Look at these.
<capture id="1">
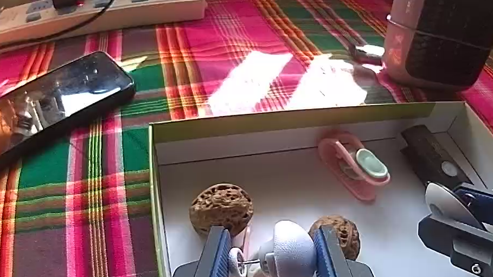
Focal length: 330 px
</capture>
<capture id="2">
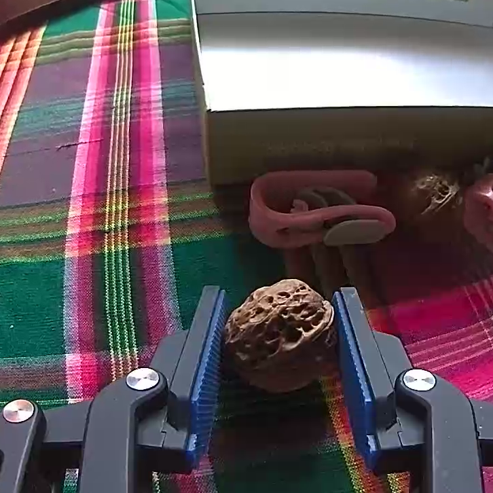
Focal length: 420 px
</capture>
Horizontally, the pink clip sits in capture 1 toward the right.
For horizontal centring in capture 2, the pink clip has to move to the left.
